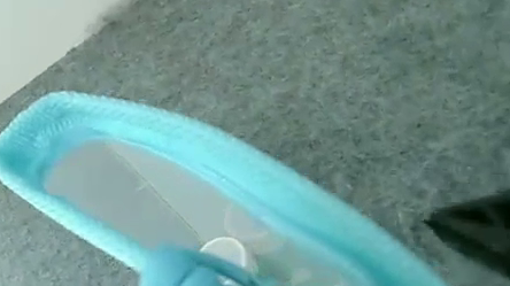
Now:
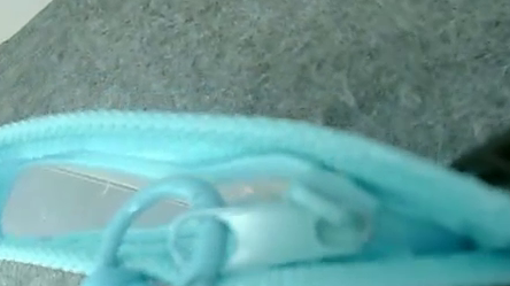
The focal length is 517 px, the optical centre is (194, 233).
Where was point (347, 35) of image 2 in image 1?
[291, 127]
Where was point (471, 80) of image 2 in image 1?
[396, 173]
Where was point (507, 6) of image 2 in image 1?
[427, 111]
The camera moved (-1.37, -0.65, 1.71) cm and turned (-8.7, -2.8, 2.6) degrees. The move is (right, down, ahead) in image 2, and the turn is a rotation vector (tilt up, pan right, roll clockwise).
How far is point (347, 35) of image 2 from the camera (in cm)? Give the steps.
Same point in image 1: (291, 127)
Lens distortion: small
Without the rotation = (291, 127) rotated by (8.7, 2.8, -2.6) degrees = (315, 35)
Shift in x = 315 - 347 = -32 px
Pixels from centre = 315 - 194 = 121 px
Depth = (focal length * move right - pixels from centre * move ahead) / shift = (517 * (-1.37) - 121 * 1.71) / (-32) = (-708.29 - 206.91) / (-32) = -915.2 / (-32) = 28.6 cm
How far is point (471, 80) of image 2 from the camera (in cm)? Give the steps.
Same point in image 1: (396, 173)
Lens distortion: small
Without the rotation = (396, 173) rotated by (8.7, 2.8, -2.6) degrees = (428, 79)
Shift in x = 428 - 471 = -43 px
Pixels from centre = 428 - 194 = 234 px
Depth = (focal length * move right - pixels from centre * move ahead) / shift = (517 * (-1.37) - 234 * 1.71) / (-43) = (-708.29 - 400.14) / (-43) = -1108.43 / (-43) = 25.8 cm
